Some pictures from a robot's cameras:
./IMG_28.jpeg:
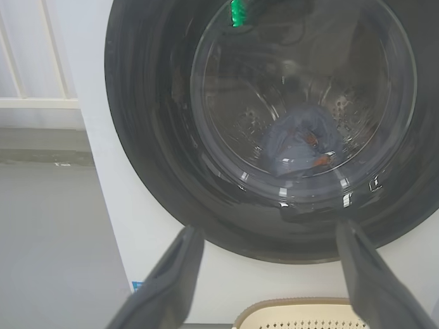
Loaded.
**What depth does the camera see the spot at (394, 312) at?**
About 6.0 cm.

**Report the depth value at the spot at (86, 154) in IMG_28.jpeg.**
About 130.0 cm.

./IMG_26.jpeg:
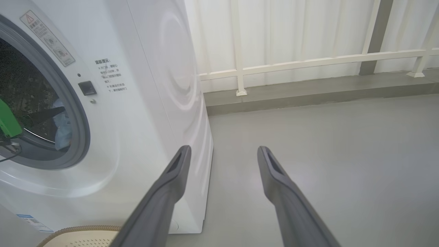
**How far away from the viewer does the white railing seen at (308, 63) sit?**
About 106.3 cm.

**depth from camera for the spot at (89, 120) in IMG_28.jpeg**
About 46.5 cm.

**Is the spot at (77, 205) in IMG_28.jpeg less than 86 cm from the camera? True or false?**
False.

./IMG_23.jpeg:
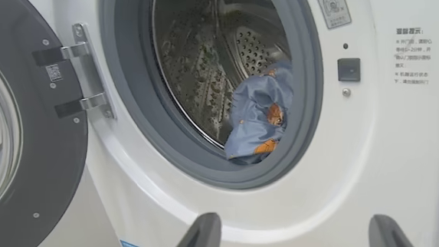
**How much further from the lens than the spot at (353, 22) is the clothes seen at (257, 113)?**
About 21.0 cm.

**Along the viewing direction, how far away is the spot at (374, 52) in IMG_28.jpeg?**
About 37.5 cm.

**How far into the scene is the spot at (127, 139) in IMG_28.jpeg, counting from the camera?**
About 43.1 cm.

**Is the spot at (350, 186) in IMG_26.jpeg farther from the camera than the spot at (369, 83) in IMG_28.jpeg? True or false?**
True.

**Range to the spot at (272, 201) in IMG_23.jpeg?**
About 48.9 cm.

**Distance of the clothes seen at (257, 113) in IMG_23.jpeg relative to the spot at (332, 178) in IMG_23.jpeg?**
About 17.8 cm.

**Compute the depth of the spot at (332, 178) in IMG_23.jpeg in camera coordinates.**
About 41.3 cm.

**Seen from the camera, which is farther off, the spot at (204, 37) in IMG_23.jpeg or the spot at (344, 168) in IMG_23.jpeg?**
The spot at (204, 37) in IMG_23.jpeg.

